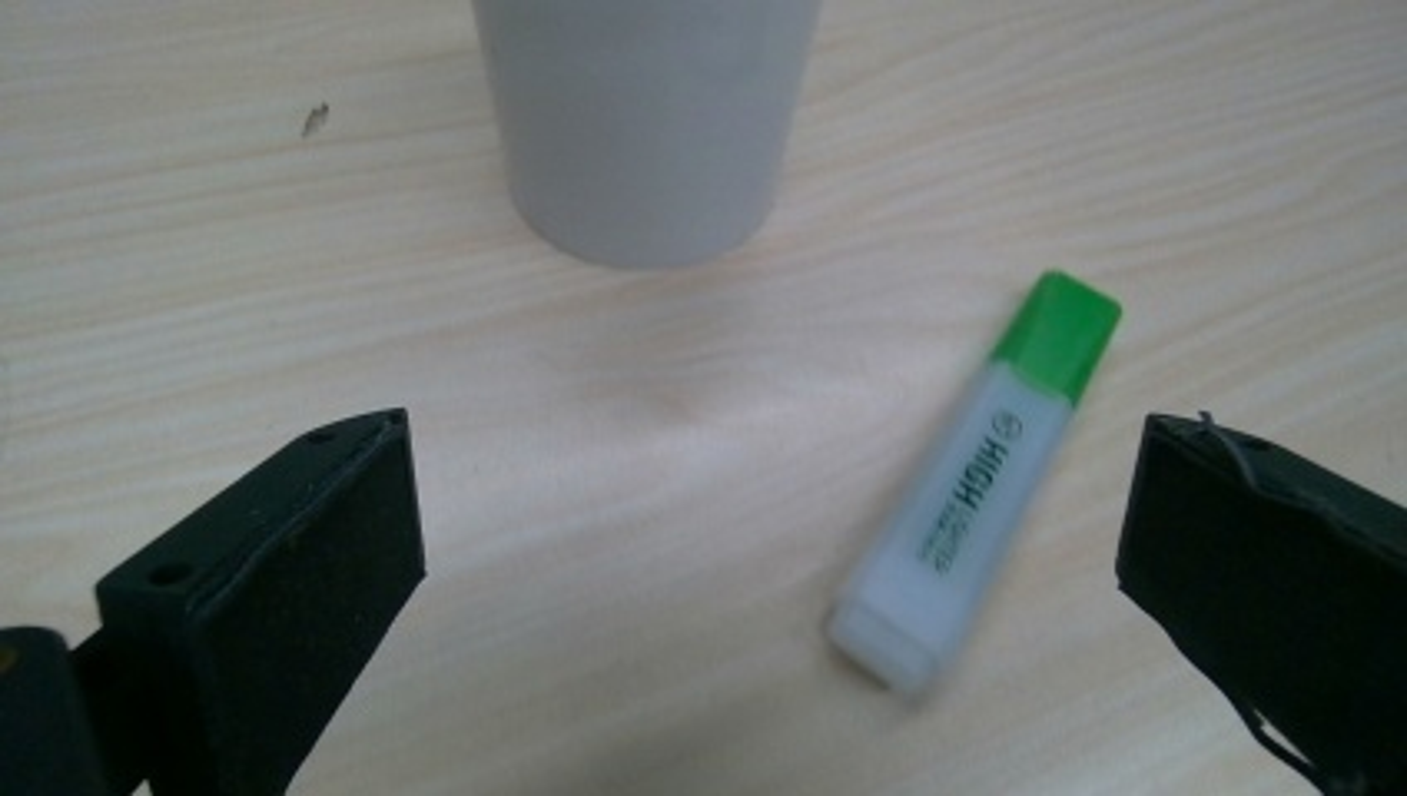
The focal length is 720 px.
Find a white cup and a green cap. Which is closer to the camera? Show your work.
White cup: at (648, 87), depth ~ 15.5 cm
Green cap: at (1056, 336), depth ~ 18.4 cm
Comparison: 15.5 < 18.4
Closer: white cup
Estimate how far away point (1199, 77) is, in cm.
27.5
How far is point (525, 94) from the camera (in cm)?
16.4
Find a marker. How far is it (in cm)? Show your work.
Position in the image: (920, 578)
Endpoints: (932, 452), (1023, 506)
Apparent span = sqrt((1023 - 932)**2 + (506 - 452)**2) = 106 px
Actual span ~ 2.3 cm
Depth = focal length * actual span / apparent span = 720 * 2.3 / 106 = 15.6 cm
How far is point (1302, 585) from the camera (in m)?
0.066
